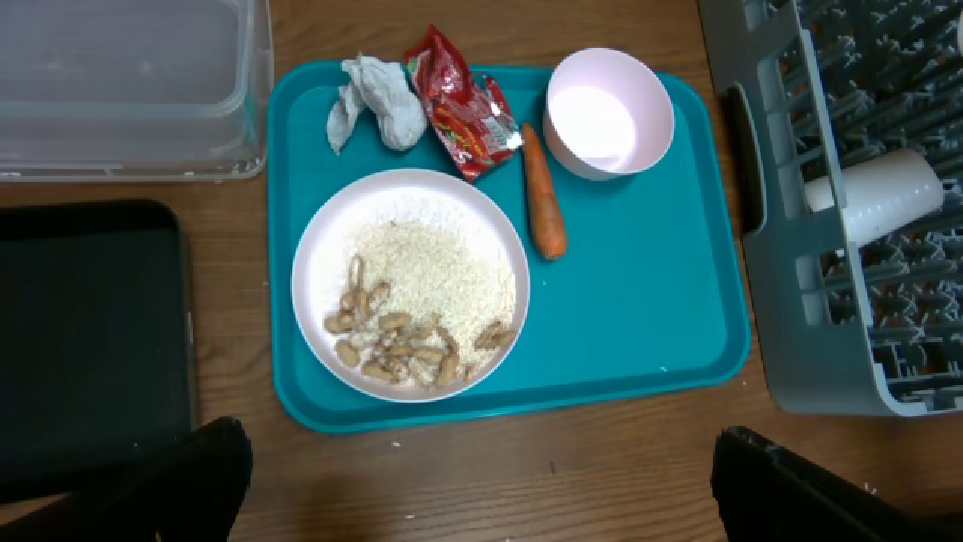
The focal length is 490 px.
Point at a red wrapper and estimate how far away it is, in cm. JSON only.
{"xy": [467, 107], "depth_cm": 43.0}
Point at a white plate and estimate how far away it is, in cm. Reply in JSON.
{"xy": [396, 179], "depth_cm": 39.9}
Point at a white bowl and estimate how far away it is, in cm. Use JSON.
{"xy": [610, 115], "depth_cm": 46.6}
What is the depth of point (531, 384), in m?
0.407
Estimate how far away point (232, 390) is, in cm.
36.1
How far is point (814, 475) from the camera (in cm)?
7.1
